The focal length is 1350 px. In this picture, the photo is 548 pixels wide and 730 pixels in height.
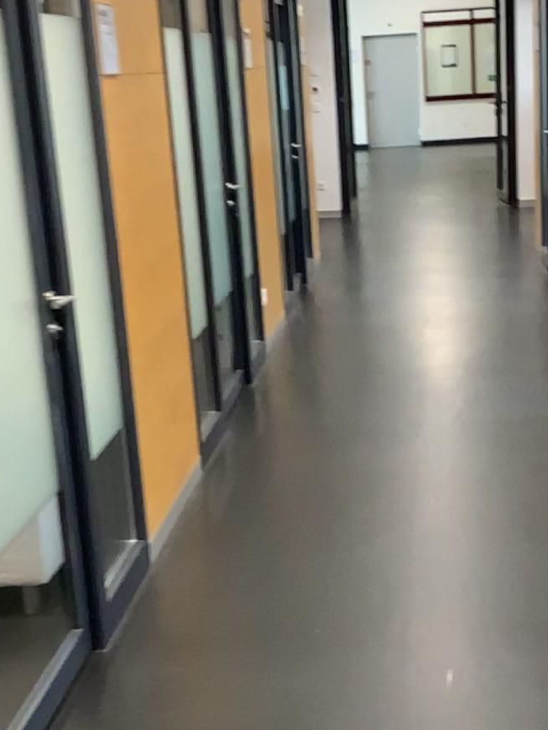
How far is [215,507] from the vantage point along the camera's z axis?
16.0 ft

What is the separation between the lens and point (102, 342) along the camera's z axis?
4089 millimetres

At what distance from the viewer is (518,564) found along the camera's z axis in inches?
164

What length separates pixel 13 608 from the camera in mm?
3506

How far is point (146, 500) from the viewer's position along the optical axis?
4567 mm
